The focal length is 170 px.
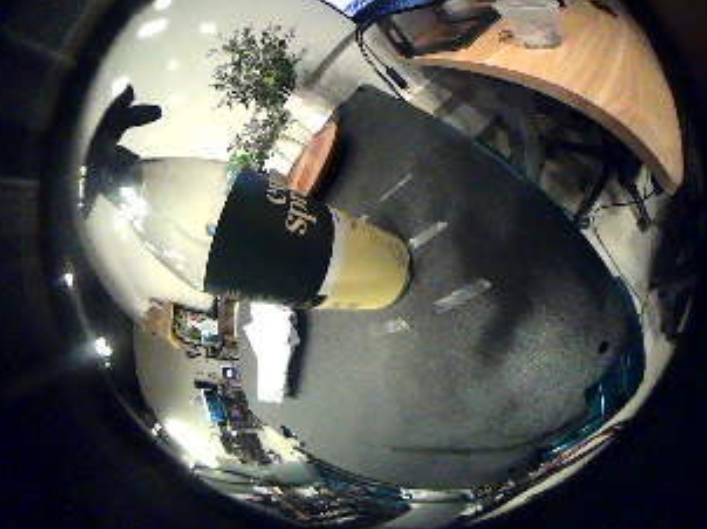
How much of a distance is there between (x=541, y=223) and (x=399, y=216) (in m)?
0.14

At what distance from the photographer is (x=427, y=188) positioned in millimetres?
158

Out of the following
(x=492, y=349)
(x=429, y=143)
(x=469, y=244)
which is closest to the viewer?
(x=492, y=349)

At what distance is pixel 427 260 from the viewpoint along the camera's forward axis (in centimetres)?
15.1

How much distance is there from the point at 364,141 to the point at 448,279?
0.28 metres

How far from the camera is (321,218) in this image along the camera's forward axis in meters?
0.10

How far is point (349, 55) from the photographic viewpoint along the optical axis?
311 millimetres

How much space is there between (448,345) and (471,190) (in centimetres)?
13.2

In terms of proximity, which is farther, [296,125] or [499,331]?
[296,125]

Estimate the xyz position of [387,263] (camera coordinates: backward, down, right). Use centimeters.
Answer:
(-13.7, 0.0, 2.6)

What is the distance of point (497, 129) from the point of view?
0.50 metres

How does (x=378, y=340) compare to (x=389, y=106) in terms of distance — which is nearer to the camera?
(x=378, y=340)

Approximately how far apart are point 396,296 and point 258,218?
0.412 ft

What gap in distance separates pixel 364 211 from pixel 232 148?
0.53 m

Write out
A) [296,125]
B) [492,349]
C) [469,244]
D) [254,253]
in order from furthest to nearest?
[296,125] → [469,244] → [492,349] → [254,253]

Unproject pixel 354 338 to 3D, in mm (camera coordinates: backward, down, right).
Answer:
(-207, 87, 0)

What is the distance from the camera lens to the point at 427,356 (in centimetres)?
13.8

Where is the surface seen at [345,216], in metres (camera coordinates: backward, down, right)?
(-0.126, -0.034, -0.007)

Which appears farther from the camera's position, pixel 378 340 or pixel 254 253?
pixel 378 340

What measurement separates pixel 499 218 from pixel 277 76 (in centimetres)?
51.6

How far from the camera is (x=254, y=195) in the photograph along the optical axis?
0.08 meters

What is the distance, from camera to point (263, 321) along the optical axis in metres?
0.31

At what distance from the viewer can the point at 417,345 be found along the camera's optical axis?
14.6 centimetres
